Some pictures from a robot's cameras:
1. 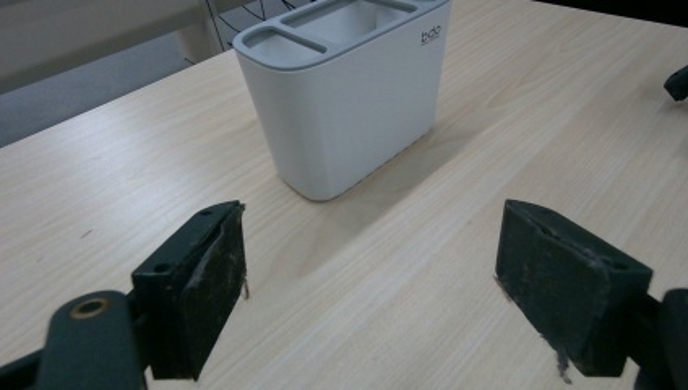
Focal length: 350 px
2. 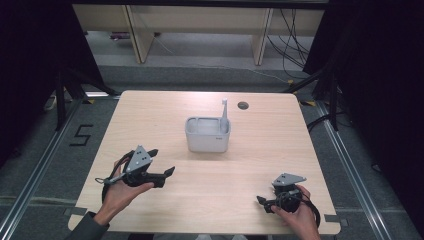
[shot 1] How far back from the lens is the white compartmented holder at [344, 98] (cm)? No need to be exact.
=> 22 cm.
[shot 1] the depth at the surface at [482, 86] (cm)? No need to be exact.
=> 37 cm.
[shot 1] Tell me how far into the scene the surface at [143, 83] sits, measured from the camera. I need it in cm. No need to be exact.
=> 178 cm.
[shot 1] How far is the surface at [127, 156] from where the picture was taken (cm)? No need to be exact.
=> 33 cm.
